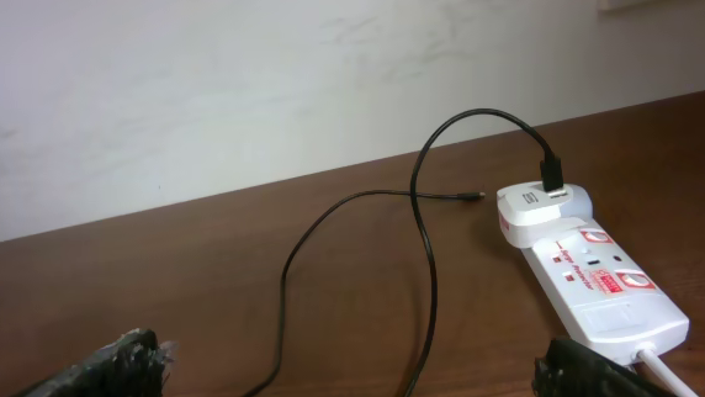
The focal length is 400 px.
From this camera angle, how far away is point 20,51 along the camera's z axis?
55.5 centimetres

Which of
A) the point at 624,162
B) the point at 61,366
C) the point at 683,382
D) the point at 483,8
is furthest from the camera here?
the point at 483,8

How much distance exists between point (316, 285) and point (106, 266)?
32.3 centimetres

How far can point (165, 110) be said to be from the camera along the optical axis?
0.594 metres

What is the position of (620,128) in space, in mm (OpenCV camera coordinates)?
(363, -94, 537)

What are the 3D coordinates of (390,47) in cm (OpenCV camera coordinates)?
(5.2, -20.9, 55.6)

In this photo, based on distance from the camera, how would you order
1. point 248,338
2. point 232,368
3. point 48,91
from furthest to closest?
point 48,91 → point 248,338 → point 232,368

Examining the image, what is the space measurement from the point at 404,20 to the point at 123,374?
548mm

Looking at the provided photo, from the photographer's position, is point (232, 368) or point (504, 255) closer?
point (232, 368)

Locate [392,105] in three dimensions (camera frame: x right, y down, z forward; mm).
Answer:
(59, -137, 592)

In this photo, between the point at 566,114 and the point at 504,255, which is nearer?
the point at 504,255

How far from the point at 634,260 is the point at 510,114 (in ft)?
1.062

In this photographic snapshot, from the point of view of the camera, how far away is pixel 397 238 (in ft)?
1.432

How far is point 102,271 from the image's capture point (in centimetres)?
52.2

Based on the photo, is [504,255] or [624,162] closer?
[504,255]

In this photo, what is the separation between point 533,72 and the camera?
570 mm

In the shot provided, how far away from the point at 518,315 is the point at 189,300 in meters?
0.325

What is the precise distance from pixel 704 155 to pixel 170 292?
612 millimetres

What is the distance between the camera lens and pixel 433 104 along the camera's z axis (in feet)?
1.938

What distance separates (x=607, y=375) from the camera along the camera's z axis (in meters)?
0.072

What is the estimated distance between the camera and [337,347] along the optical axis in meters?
0.323

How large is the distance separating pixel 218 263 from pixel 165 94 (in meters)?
0.277

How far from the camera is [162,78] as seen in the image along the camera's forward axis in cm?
57.3
